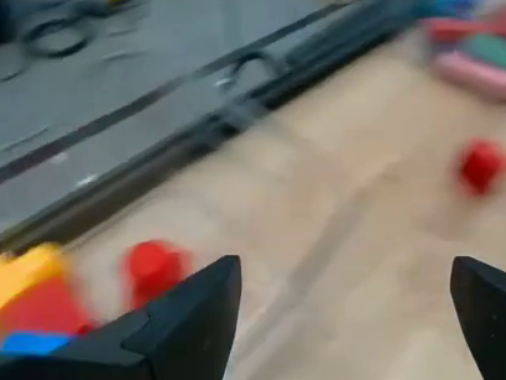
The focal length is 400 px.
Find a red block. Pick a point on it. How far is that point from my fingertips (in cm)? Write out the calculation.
Where the fingertips would meet: at (346, 280), depth ~ 11.0 cm
Red block: at (46, 311), depth ~ 20.3 cm
Forward = object depth - fingertip depth = 20.3 - 11.0 = 9.3 cm
Right of the fingertips ~ -14.5 cm
Down from the fingertips ~ 3.3 cm
Distance = sqrt(forward**2 + right**2 + down**2) = sqrt(9.3**2 + (-14.5)**2 + 3.3**2) = 17.5 cm
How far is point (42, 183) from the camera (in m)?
0.27
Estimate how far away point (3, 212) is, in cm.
26.2
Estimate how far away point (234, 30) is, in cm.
201.7
